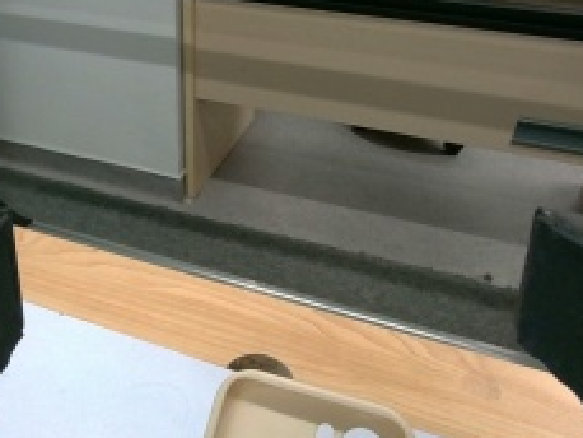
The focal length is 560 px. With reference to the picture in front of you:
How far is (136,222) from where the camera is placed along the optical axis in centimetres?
155.3

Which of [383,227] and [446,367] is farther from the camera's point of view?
[383,227]

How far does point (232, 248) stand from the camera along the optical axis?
1.50 m

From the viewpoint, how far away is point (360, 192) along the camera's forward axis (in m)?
1.78

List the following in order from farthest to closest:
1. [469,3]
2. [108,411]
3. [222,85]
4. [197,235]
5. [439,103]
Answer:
[197,235], [222,85], [439,103], [469,3], [108,411]

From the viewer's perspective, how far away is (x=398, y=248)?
1570mm

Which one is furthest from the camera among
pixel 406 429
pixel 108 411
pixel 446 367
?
pixel 446 367

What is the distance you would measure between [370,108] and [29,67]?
0.97 m

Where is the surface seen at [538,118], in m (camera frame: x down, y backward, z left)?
(-0.220, -1.266, -0.529)

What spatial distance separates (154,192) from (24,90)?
49.8cm

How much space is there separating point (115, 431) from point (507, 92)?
1160 millimetres

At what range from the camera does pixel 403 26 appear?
4.003 ft

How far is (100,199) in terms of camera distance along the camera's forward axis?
5.339 feet

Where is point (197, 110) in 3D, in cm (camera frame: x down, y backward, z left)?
(-29.9, -150.1, 26.2)

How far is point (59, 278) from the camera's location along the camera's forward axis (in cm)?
44.8

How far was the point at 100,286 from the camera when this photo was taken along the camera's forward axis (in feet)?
1.46

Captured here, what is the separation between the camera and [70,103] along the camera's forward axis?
154.3 centimetres

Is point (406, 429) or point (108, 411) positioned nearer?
point (406, 429)

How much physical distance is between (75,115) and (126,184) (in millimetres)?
257

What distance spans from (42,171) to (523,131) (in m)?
1.39

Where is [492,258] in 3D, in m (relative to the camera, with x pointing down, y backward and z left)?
(0.104, -1.574, -0.533)

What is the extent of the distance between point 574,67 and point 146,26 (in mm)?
964

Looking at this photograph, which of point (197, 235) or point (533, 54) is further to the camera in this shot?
point (197, 235)
